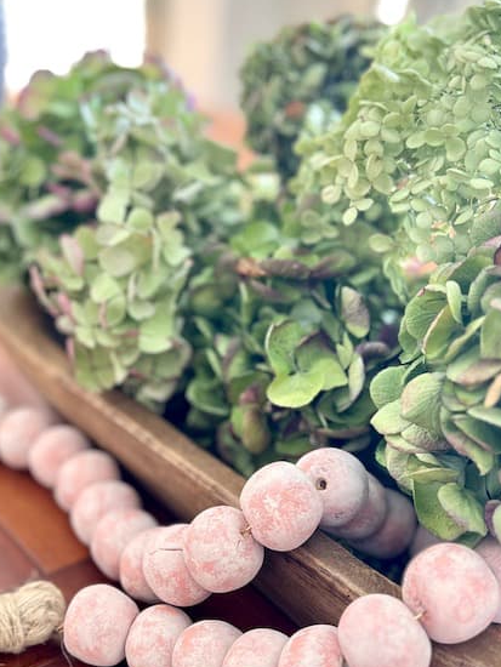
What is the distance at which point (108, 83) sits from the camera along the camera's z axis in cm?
62

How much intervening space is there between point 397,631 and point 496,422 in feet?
0.29

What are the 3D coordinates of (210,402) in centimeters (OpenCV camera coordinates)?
(-2, 4, 51)

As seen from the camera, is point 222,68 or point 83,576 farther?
point 222,68

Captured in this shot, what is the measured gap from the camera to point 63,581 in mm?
492

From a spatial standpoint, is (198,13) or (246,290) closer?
(246,290)

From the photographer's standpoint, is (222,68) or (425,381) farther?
(222,68)

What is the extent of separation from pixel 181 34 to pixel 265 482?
2.12 meters

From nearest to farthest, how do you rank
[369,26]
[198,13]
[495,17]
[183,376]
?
[495,17], [183,376], [369,26], [198,13]

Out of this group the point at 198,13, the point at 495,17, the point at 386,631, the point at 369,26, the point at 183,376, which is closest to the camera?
the point at 386,631

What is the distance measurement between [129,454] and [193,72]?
1.99 metres

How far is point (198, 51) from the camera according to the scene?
2299mm

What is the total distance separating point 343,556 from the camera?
39cm

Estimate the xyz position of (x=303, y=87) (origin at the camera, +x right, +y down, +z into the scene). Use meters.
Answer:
(0.04, -0.18, 0.65)

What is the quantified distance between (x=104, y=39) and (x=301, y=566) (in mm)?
2431

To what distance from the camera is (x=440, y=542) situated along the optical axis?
1.32ft

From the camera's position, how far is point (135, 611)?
43 centimetres

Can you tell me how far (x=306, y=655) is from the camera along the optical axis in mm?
361

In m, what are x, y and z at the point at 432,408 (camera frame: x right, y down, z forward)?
(0.07, 0.03, 0.37)

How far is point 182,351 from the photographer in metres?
0.52

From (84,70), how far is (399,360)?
34 centimetres

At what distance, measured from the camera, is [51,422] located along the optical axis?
0.61 meters

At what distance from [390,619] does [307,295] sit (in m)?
0.21
